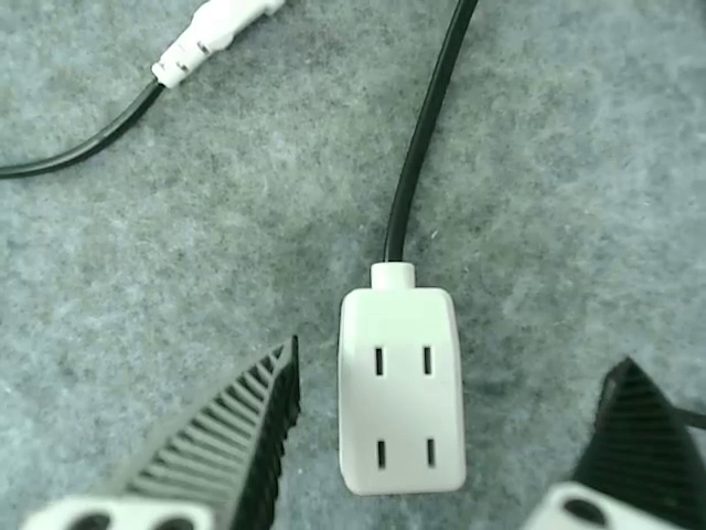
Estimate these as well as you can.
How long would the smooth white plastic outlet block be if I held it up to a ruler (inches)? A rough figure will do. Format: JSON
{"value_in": 2}
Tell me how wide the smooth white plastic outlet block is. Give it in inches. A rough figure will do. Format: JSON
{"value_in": 1}
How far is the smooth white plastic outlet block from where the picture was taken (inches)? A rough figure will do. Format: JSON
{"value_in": 4}
